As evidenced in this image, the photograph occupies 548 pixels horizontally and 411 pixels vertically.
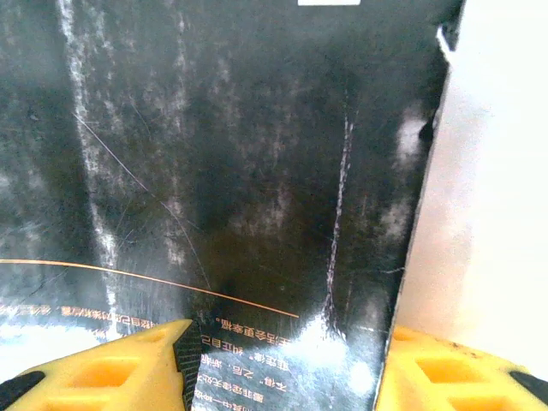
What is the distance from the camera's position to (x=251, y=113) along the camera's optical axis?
0.072 meters

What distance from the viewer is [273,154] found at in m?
0.073

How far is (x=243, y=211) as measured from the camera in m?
0.079

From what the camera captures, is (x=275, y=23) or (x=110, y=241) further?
(x=110, y=241)

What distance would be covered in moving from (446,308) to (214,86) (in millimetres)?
77

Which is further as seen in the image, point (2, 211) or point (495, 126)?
point (2, 211)

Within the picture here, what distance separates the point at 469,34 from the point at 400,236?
1.59 inches

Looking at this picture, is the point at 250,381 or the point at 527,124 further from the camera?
the point at 250,381

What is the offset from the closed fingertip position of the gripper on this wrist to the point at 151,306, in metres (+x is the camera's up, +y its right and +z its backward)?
(0.008, -0.036, -0.002)

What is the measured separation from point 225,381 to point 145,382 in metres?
0.039

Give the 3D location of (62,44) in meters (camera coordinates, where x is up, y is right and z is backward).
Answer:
(0.040, -0.051, -0.080)

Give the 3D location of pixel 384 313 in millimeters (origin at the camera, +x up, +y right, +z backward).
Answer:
(-23, 24, -72)

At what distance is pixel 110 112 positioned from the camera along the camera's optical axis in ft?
0.270

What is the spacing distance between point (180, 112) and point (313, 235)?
0.135 ft

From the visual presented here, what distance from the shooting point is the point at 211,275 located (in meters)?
0.086

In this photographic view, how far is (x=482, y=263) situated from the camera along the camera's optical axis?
0.254 feet

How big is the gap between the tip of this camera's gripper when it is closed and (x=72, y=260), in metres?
0.064

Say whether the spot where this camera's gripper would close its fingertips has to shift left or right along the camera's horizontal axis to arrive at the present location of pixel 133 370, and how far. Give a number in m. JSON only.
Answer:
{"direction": "left", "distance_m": 0.029}

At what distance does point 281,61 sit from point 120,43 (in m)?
0.039

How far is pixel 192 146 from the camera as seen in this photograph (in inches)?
3.08

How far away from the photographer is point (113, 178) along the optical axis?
0.287 ft

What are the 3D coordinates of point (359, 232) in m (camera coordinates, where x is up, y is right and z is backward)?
(-0.005, 0.018, -0.070)

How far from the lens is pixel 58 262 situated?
101mm

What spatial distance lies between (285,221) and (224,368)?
4.8 centimetres
